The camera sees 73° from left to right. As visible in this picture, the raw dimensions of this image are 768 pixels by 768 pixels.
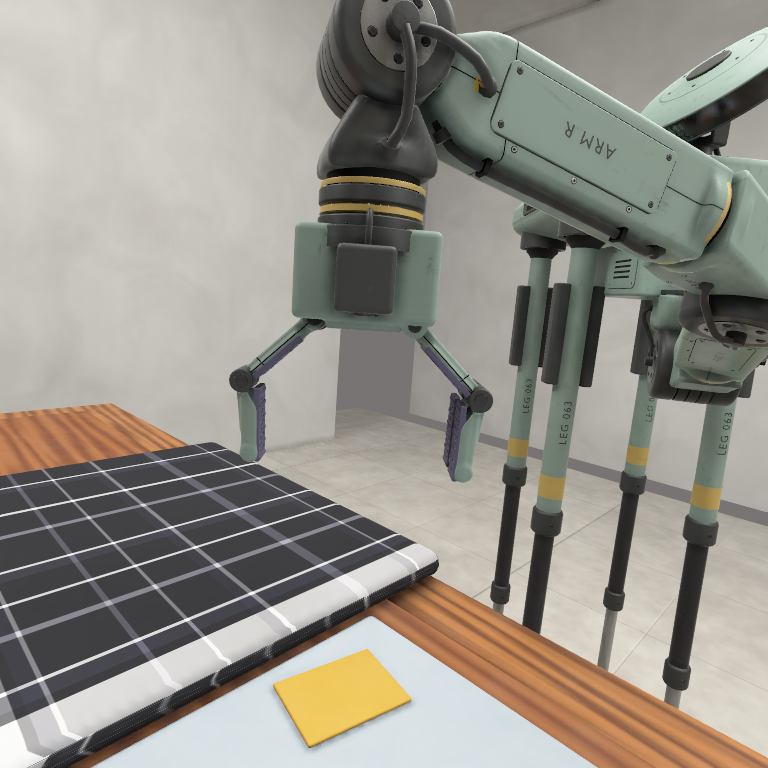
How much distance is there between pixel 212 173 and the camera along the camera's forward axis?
108.67 inches

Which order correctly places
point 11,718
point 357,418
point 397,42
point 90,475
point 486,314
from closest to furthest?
point 397,42 < point 11,718 < point 90,475 < point 486,314 < point 357,418

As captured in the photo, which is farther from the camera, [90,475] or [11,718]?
[90,475]

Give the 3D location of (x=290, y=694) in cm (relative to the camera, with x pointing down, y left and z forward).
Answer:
(21.5, 6.5, 36.1)

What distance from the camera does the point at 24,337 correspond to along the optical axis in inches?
89.96

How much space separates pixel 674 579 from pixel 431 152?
2.33 meters

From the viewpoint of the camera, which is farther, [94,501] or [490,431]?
[490,431]

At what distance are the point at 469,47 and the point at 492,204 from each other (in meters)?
3.99

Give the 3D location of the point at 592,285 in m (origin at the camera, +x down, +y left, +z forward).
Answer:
(-0.162, -0.343, 0.859)

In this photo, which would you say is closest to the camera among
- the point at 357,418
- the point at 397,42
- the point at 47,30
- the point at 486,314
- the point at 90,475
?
the point at 397,42

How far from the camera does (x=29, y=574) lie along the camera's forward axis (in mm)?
460

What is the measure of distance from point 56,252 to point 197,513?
7.337 feet

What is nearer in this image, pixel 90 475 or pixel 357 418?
pixel 90 475

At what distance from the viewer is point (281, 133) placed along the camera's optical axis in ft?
9.88

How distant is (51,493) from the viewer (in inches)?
24.82

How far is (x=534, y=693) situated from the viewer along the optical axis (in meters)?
0.39

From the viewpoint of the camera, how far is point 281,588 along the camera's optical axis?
468mm

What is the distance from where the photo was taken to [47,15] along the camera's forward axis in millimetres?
2152

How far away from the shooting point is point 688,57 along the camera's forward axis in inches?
119.30

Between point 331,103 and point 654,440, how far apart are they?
3.50 m

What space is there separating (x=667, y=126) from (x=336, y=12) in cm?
67.0

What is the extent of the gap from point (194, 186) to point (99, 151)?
0.46m

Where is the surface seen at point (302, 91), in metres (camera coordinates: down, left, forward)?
(-1.717, 0.479, 3.061)
